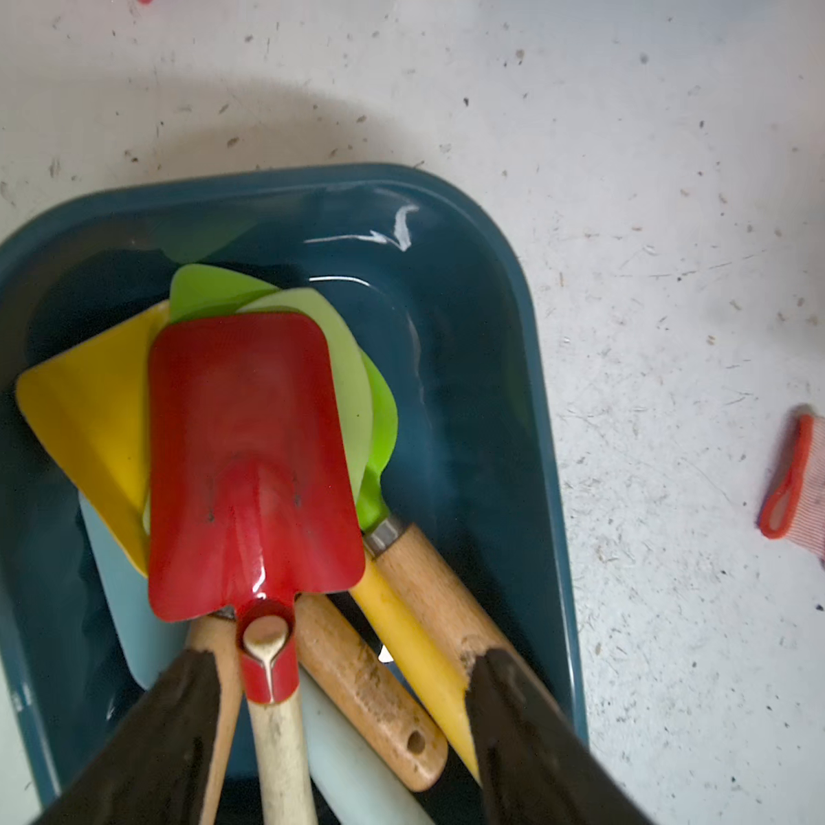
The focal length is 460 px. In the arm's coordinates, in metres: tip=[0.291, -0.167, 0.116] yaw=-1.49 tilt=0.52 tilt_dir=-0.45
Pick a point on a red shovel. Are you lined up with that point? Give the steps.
Red shovel: pixel (252, 531)
Where the gripper would land: (299, 575)
Gap right in the image ~ -0.014 m
Gap up in the image ~ 0.013 m
Image right, in the arm's axes = (cos(yaw), sin(yaw)) = (cos(-1.49), sin(-1.49)) = (0.081, -0.997)
Image up, in the arm's axes = (-sin(yaw), cos(yaw)) = (0.997, 0.081)
Move = gap right * image right + gap up * image up = -0.014 * (0.081, -0.997) + 0.013 * (0.997, 0.081) = (0.012, 0.015) m
Goal = tip + move = (0.291, -0.167) + (0.012, 0.015) = (0.303, -0.152) m
Distance to move = sqrt(0.012**2 + 0.015**2) = 0.019 m
Lined up (within 0.02 m)? 0.019 < 0.02, so yes
